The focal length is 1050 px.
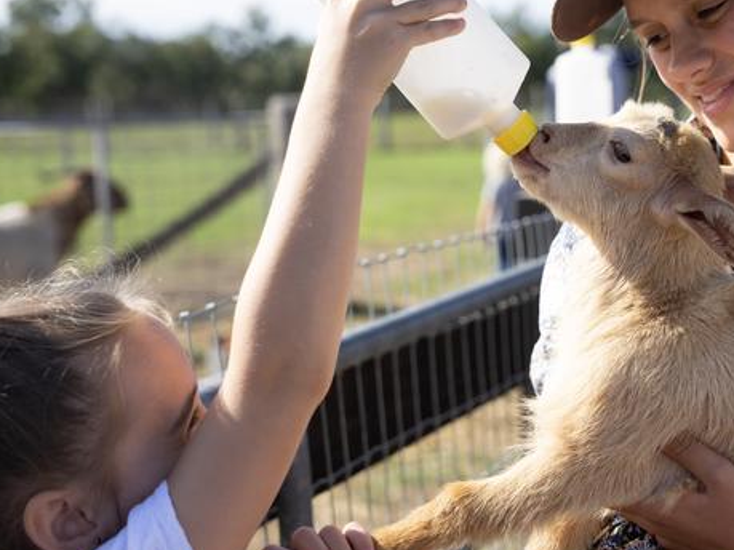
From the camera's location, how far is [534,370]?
2597 millimetres

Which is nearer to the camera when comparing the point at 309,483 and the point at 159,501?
the point at 159,501

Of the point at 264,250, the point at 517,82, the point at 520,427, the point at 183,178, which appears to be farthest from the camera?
the point at 183,178

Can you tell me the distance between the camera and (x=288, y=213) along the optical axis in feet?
4.94

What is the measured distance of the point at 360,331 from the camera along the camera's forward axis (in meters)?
2.69

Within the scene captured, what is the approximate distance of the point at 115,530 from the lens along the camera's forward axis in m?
1.67

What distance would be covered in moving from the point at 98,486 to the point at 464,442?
13.8 feet

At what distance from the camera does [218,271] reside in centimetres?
1440

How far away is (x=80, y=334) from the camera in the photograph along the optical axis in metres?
1.66

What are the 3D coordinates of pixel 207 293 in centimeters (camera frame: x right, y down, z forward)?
(-191, 22, 1275)

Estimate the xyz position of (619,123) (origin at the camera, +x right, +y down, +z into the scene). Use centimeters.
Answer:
(65, -39, 269)

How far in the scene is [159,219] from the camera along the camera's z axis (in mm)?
18973

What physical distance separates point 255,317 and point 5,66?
71.4 meters

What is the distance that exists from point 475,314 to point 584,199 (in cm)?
95

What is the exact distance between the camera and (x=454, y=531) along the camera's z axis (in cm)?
224

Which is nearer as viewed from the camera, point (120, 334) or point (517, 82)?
point (120, 334)

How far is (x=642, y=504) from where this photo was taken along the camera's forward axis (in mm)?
2128

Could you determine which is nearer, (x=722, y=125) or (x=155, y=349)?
(x=155, y=349)

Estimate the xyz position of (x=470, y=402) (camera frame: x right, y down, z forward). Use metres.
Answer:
(0.35, 0.43, 3.53)

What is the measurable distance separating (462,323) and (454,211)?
17.0m

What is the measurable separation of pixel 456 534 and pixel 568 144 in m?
1.01

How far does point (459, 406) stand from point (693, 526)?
4.89 ft

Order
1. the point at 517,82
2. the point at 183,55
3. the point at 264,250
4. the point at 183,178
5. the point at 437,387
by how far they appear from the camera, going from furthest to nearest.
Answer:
the point at 183,55
the point at 183,178
the point at 437,387
the point at 517,82
the point at 264,250
